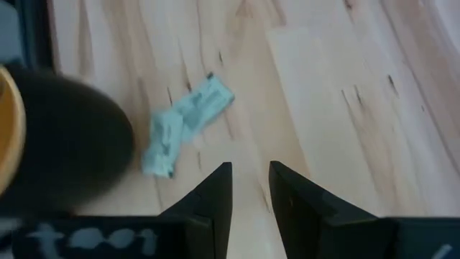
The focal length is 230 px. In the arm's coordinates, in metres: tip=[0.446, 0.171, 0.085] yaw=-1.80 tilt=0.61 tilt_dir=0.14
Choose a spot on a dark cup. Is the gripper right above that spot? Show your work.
Dark cup: pixel (65, 137)
Where the gripper would land: (270, 176)
Gap right in the image ~ -0.110 m
Gap up in the image ~ 0.022 m
Image right, in the arm's axes = (cos(yaw), sin(yaw)) = (cos(-1.80), sin(-1.80)) = (-0.227, -0.974)
Image up, in the arm's axes = (-sin(yaw), cos(yaw)) = (0.974, -0.227)
Move = gap right * image right + gap up * image up = -0.110 * (-0.227, -0.974) + 0.022 * (0.974, -0.227) = (0.046, 0.102) m
Target = tip + move = (0.446, 0.171) + (0.046, 0.102) = (0.492, 0.273) m
Length of the move = sqrt(0.046**2 + 0.102**2) = 0.112 m
Lined up (within 0.02 m)? 0.112 >= 0.02, so no
